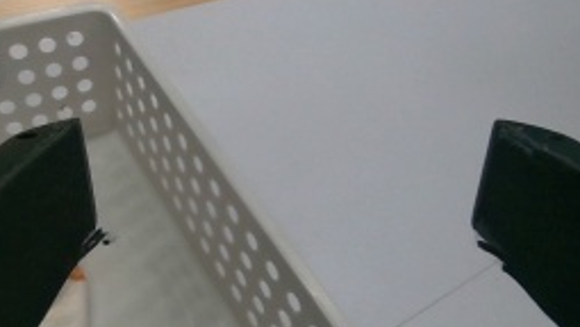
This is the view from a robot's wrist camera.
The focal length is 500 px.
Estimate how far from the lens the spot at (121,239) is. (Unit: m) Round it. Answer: 0.26 meters.
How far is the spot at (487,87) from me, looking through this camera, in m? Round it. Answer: 0.42 meters.
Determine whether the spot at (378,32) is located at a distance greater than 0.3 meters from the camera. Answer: Yes.
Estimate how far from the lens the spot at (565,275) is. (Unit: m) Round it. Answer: 0.08 meters.
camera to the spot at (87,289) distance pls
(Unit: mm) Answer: 238 millimeters.
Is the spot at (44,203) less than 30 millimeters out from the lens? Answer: No.
